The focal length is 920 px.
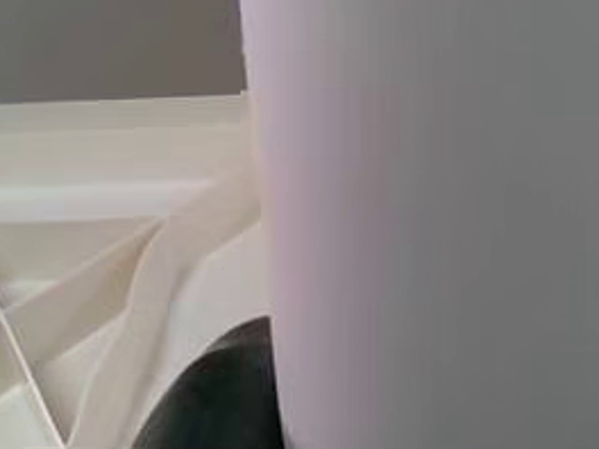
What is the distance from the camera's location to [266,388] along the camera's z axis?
0.236 ft

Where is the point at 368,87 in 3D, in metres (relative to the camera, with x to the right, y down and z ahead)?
(0.004, -0.008, 0.056)

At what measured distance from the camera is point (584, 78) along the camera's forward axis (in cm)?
5.4

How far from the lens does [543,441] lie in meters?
0.06

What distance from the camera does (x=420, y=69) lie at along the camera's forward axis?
0.180 feet

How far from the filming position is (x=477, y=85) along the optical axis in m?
0.05

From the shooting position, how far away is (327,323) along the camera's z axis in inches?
2.41

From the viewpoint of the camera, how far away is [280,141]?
0.06 meters

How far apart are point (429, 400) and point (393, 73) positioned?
2.1 cm

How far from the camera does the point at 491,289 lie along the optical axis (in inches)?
2.17

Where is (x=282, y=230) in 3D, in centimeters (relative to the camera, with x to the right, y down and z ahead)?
(-0.1, 0.0, 6.3)

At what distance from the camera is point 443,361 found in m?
0.06

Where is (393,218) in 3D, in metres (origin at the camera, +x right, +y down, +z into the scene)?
(0.006, 0.000, 0.057)
